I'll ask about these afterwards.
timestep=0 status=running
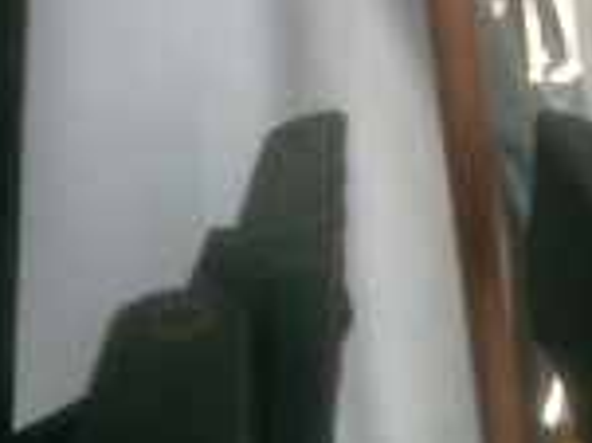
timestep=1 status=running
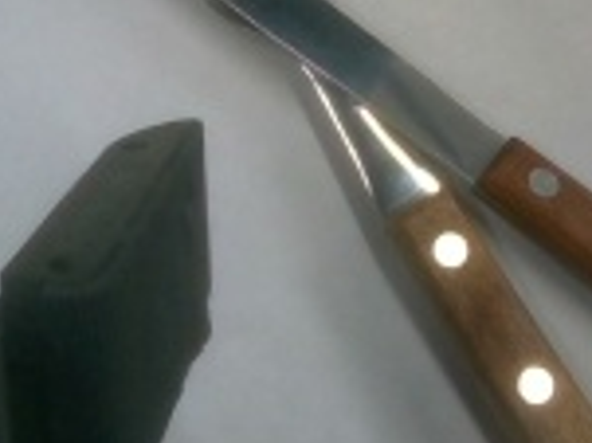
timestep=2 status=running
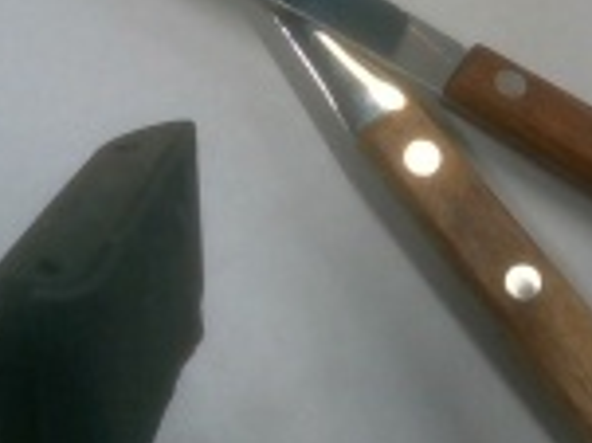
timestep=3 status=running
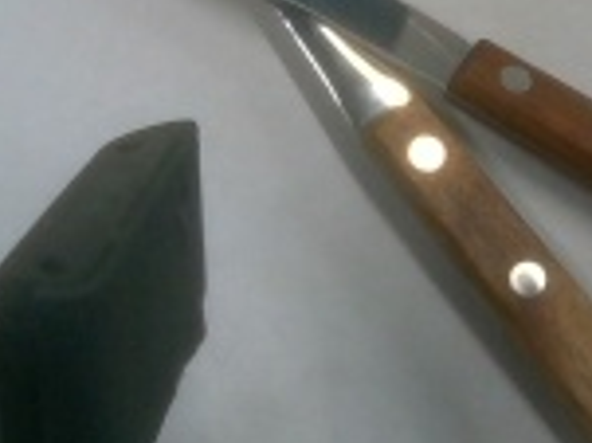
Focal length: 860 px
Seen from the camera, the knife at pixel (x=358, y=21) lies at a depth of 15.4 cm.
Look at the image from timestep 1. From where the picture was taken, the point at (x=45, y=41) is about 17.2 cm away.
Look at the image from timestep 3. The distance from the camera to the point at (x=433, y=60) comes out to 15.1 cm.
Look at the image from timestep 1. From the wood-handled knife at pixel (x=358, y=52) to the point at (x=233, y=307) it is 5.3 cm.
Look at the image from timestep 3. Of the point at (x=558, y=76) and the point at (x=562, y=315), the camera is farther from the point at (x=558, y=76).
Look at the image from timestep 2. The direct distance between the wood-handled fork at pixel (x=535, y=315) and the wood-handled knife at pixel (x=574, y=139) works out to 3.1 cm.
